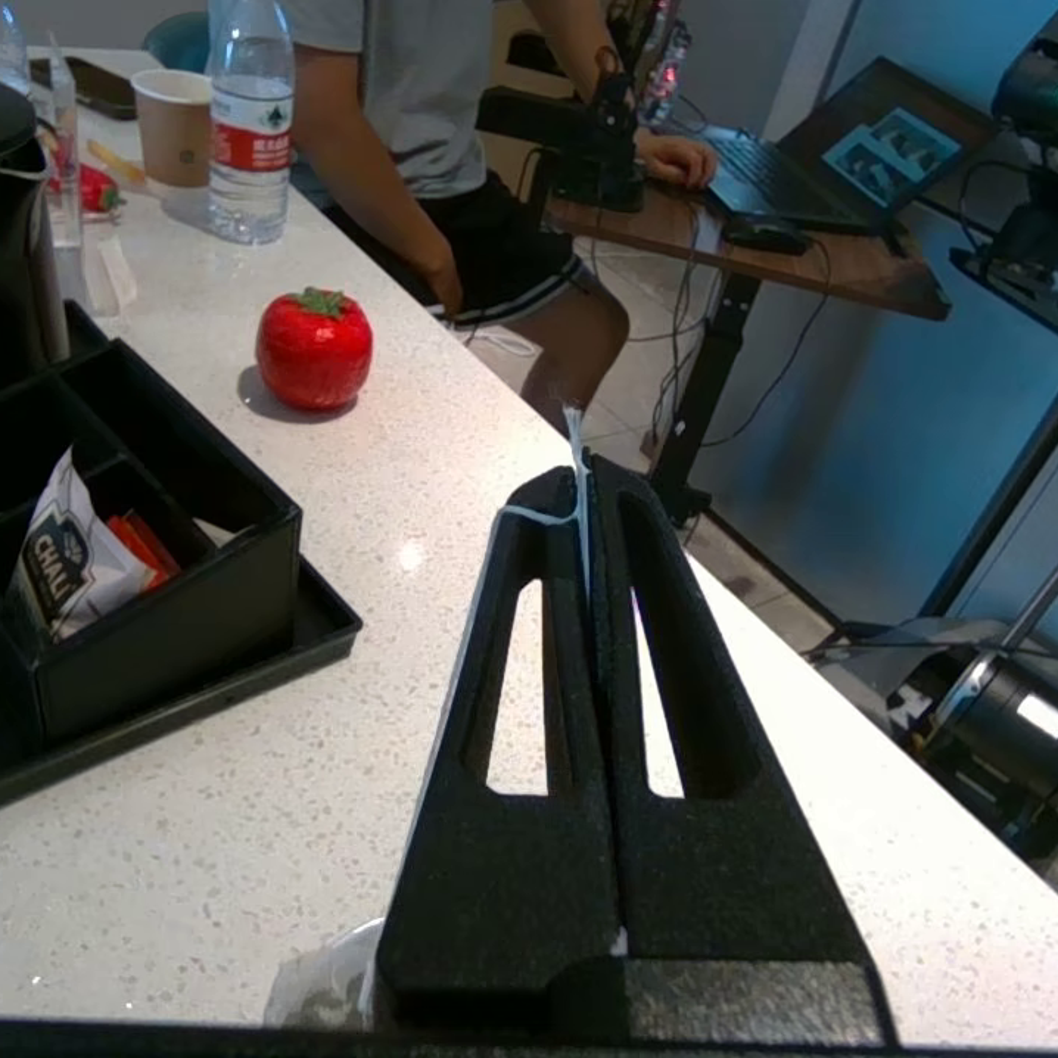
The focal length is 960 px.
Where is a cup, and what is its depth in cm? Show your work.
Location: (174, 90)
Opposite edges: (171, 69), (171, 184)
Apparent size = 184 − 69 = 115 px
True size ≈ 9.2 cm
Depth = focal length × true size / apparent size = 960 × 9.2 / 115 = 76.8 cm
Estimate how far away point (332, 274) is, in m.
0.79
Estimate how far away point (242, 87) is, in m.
0.72
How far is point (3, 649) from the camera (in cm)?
37.0
